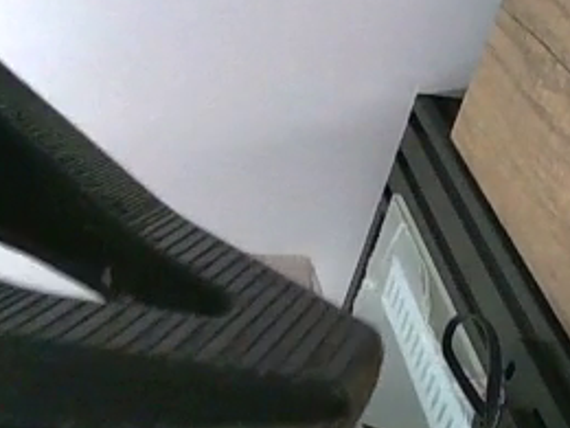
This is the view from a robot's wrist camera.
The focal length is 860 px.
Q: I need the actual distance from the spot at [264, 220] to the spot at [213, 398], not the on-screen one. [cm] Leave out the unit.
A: 52.8
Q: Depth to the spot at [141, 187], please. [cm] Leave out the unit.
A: 10.5
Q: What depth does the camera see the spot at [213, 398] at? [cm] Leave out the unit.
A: 7.3
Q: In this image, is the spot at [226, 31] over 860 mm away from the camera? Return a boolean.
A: false
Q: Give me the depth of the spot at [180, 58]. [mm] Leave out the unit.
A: 513
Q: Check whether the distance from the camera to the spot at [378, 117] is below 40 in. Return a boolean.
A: true
